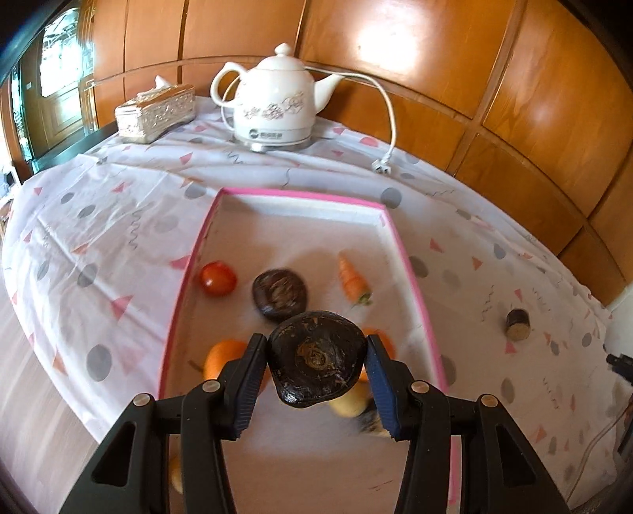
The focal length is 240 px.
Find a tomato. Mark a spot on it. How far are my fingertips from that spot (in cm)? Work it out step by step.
Where the fingertips would meet: at (314, 339), depth ~ 13.1 cm
Tomato: at (218, 279), depth ~ 17.7 cm
Forward = object depth - fingertip depth = 17.7 - 13.1 = 4.6 cm
Right of the fingertips ~ -7.4 cm
Down from the fingertips ~ -3.2 cm
Straight-line distance = sqrt(forward**2 + right**2 + down**2) = sqrt(4.6**2 + (-7.4)**2 + (-3.2)**2) = 9.3 cm
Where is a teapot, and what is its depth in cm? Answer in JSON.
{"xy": [277, 103], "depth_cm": 30.7}
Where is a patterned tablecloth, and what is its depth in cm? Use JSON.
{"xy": [119, 222], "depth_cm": 22.4}
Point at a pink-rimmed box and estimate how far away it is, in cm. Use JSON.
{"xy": [390, 229], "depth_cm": 24.8}
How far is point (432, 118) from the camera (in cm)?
35.7
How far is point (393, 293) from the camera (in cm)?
22.6
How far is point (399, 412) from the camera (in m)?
0.066
